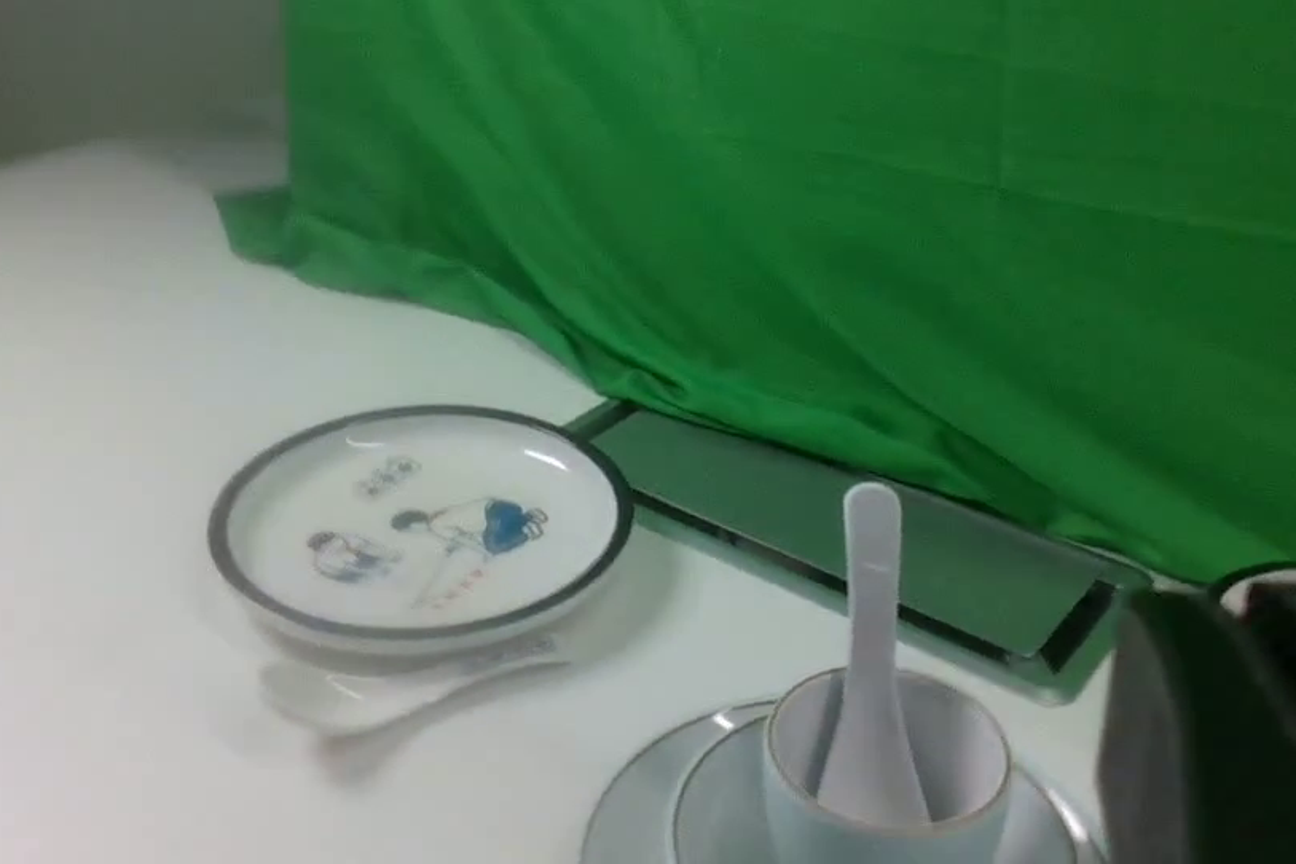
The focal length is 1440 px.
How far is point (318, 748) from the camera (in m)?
0.55
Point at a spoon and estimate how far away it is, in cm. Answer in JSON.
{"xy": [872, 789], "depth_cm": 44.6}
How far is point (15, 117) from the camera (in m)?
1.43
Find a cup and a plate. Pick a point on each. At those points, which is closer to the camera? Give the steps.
Cup: at (971, 778), depth: about 43.9 cm
Plate: at (418, 531), depth: about 67.4 cm
Comparison: 43.9 < 67.4
Answer: cup
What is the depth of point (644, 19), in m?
0.77
